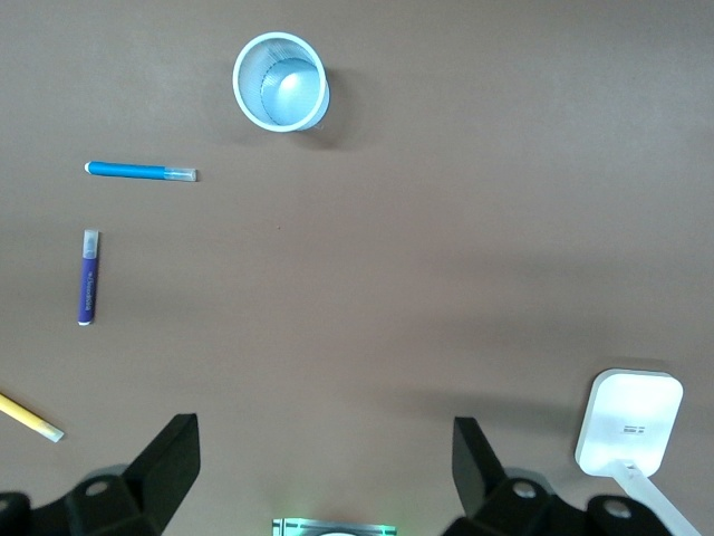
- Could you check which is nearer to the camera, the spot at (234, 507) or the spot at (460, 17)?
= spot at (460, 17)
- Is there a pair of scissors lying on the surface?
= No, there is not.
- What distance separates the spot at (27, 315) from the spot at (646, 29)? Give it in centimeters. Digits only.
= 85.1
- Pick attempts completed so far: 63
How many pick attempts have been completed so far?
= 63 pick attempts
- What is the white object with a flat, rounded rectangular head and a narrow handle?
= It appears to be a white spatula or a similar paddle-shaped utensil.
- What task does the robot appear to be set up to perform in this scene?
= The robot appears to be set up to tidy the scattered markers, possibly by placing them in the cup.
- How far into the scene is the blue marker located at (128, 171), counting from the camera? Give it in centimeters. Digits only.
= 52.4
